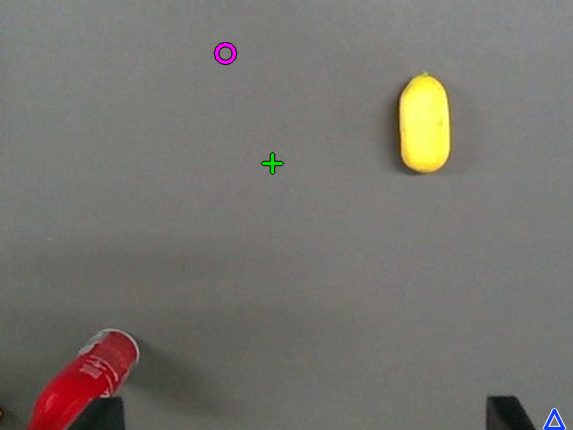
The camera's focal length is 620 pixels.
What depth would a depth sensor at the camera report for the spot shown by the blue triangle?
63.6 cm

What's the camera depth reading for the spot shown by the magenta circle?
57.1 cm

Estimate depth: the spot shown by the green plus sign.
59.2 cm

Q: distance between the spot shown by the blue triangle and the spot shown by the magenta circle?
50.7 cm

